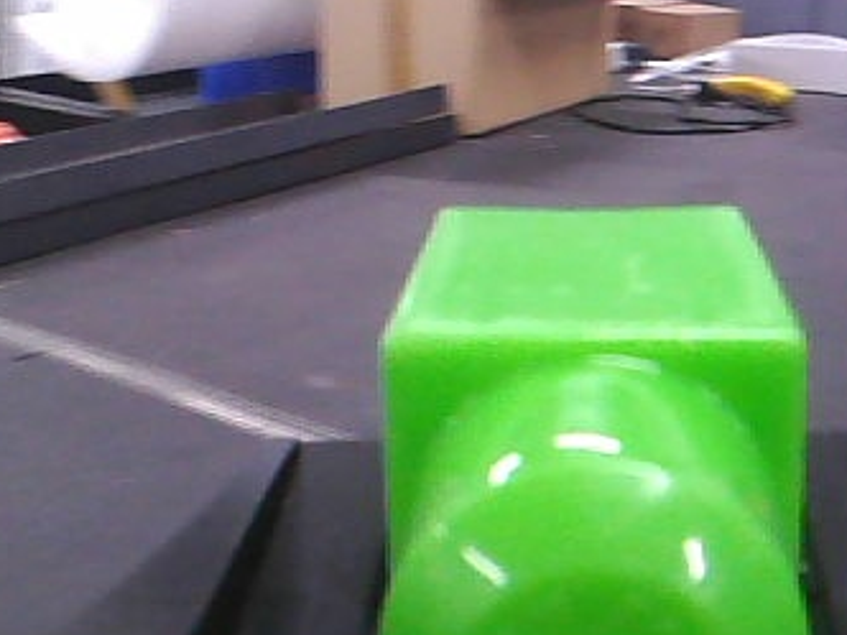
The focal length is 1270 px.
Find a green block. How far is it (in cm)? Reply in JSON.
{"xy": [595, 626], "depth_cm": 8.1}
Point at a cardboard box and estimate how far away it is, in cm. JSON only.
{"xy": [422, 6], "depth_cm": 170.5}
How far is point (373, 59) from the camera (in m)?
1.75
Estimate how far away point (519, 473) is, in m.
0.09
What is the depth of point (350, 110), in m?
1.54
